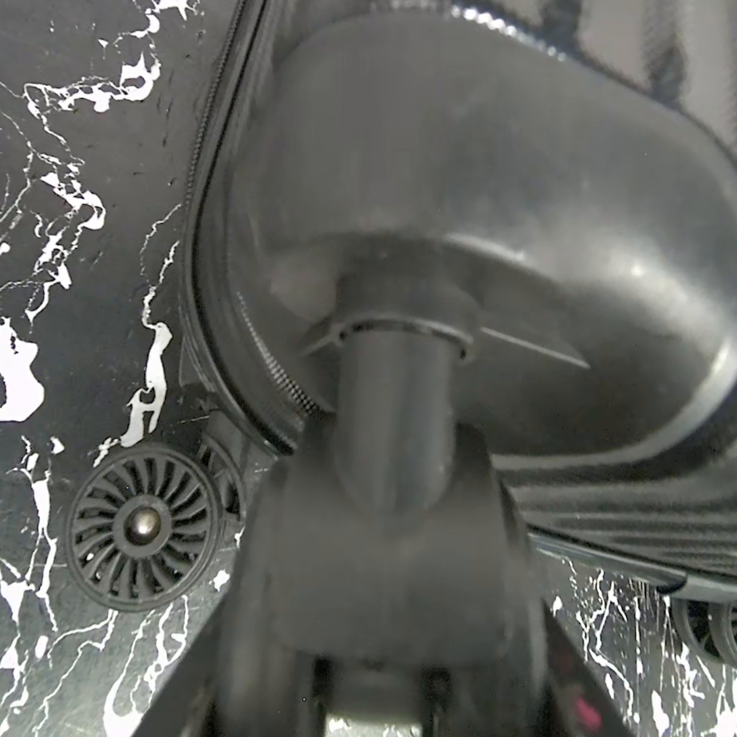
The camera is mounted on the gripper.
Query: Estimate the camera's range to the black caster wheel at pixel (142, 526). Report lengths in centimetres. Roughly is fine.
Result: around 22 cm
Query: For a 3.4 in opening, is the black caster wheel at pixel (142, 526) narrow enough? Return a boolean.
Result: true
